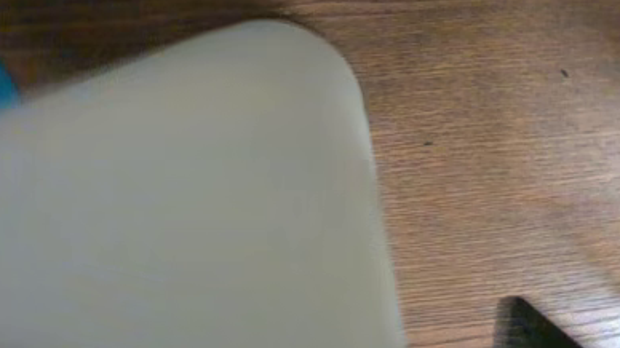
Input: In this picture, how far from the camera is the spot at (131, 37), in cm?
Output: about 19.8 cm
Input: Any idea how far the spot at (556, 243) is from the spot at (131, 37), in cm?
Output: about 18.7 cm
Input: Where along the depth axis is the spot at (317, 58), counting from the camera, in cm?
Output: about 18.9 cm
Input: What is the depth value of the spot at (64, 37), in cm?
Output: about 20.1 cm
Input: hey which is further back, the spot at (598, 329) or the spot at (282, 11)
Output: the spot at (598, 329)
